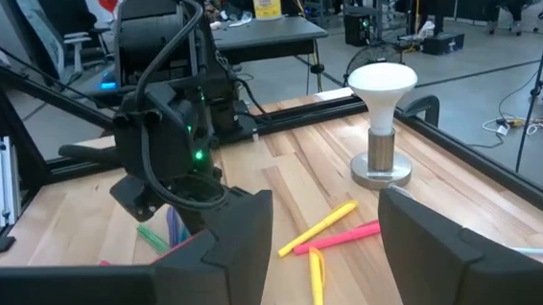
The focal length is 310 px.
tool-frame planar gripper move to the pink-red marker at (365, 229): 3.0 inches right, 7.1 inches down
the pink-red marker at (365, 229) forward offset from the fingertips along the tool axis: 9.4 inches
